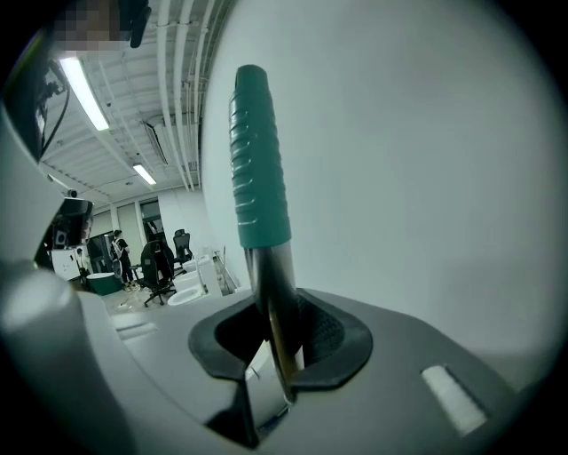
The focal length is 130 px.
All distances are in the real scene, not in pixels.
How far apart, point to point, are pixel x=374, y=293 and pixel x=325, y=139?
236 millimeters
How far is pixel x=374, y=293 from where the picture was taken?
161 millimeters
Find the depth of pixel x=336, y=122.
151 millimeters
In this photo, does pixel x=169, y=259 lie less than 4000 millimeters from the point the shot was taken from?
Yes
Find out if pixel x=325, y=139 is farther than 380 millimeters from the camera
No
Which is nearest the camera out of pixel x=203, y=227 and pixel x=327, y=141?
Pixel x=327, y=141
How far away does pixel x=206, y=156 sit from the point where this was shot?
1517 millimeters
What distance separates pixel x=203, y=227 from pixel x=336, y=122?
4443 millimeters
